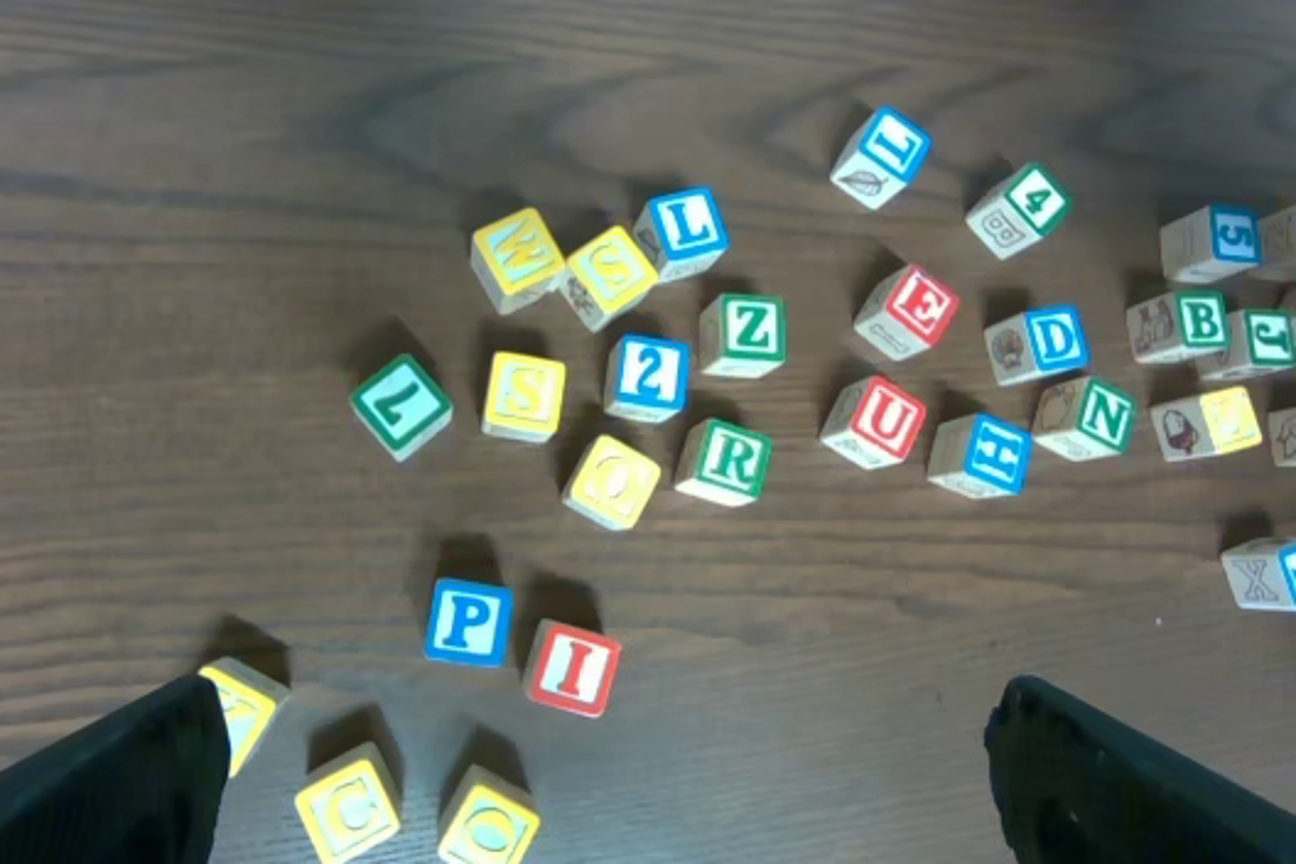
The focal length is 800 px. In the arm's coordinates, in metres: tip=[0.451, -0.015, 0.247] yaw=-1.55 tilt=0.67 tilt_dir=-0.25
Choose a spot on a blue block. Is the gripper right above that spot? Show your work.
Blue block: at (472, 605)
Going straight down, the gripper lands at: (477, 635)
Error right in the picture ≈ -0.003 m
Error up in the picture ≈ 0.011 m
Picture right, in the arm's axes = (cos(yaw), sin(yaw)) = (cos(-1.55), sin(-1.55)) = (0.021, -1.000)
Picture up, in the arm's axes = (-sin(yaw), cos(yaw)) = (1.000, 0.021)
Move = error right · picture right + error up · picture up = -0.003 · (0.021, -1.000) + 0.011 · (1.000, 0.021) = (0.011, 0.003) m
Goal = tip + move = (0.451, -0.015) + (0.011, 0.003) = (0.462, -0.012) m
Distance to move = √(0.011² + 0.003²) = 0.011 m
Lined up (within 0.02 m)? 0.011 < 0.02, so yes
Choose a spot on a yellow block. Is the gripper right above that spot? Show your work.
Yellow block: at (1228, 408)
Going straight down, the gripper lands at: (477, 635)
Error right in the picture ≈ 0.368 m
Error up in the picture ≈ 0.108 m
Picture right, in the arm's axes = (cos(yaw), sin(yaw)) = (cos(-1.55), sin(-1.55)) = (0.021, -1.000)
Picture up, in the arm's axes = (-sin(yaw), cos(yaw)) = (1.000, 0.021)
Move = error right · picture right + error up · picture up = 0.368 · (0.021, -1.000) + 0.108 · (1.000, 0.021) = (0.116, -0.366) m
Goal = tip + move = (0.451, -0.015) + (0.116, -0.366) = (0.567, -0.381) m
Distance to move = √(0.116² + (-0.366)²) = 0.384 m
Lined up (within 0.02 m)? 0.384 ≥ 0.02, so no
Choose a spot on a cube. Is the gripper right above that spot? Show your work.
Cube: at (1017, 217)
Going straight down, the gripper lands at: (477, 635)
Error right in the picture ≈ 0.257 m
Error up in the picture ≈ 0.200 m
Picture right, in the arm's axes = (cos(yaw), sin(yaw)) = (cos(-1.55), sin(-1.55)) = (0.021, -1.000)
Picture up, in the arm's axes = (-sin(yaw), cos(yaw)) = (1.000, 0.021)
Move = error right · picture right + error up · picture up = 0.257 · (0.021, -1.000) + 0.200 · (1.000, 0.021) = (0.205, -0.253) m
Goal = tip + move = (0.451, -0.015) + (0.205, -0.253) = (0.656, -0.268) m
Distance to move = √(0.205² + (-0.253)²) = 0.326 m
Lined up (within 0.02 m)? 0.326 ≥ 0.02, so no
